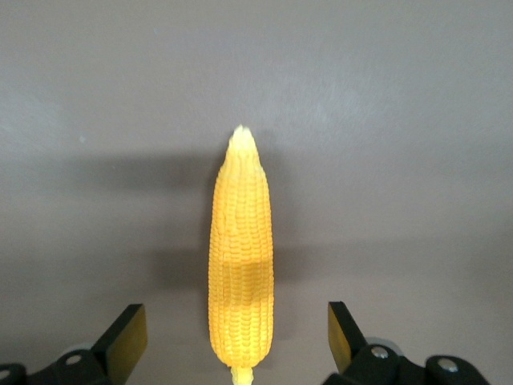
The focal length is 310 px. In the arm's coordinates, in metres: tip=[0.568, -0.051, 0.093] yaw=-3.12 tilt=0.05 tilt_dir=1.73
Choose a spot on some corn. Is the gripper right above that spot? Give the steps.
Corn: at (241, 278)
Spot straight below the gripper: (241, 269)
Offset right in the image ≈ 0.000 m
Offset up in the image ≈ -0.007 m
Image right, in the arm's axes = (cos(yaw), sin(yaw)) = (cos(-3.12), sin(-3.12)) = (-1.000, -0.022)
Image up, in the arm's axes = (-sin(yaw), cos(yaw)) = (0.022, -1.000)
Move = offset right × image right + offset up × image up = 0.000 × (-1.000, -0.022) + (-0.007) × (0.022, -1.000) = (0.000, 0.007) m
Goal = tip + move = (0.568, -0.051) + (0.000, 0.007) = (0.568, -0.044) m
Length of the move = √(0.000² + 0.007²) = 0.007 m
Lined up (within 0.02 m)? 0.007 < 0.02, so yes
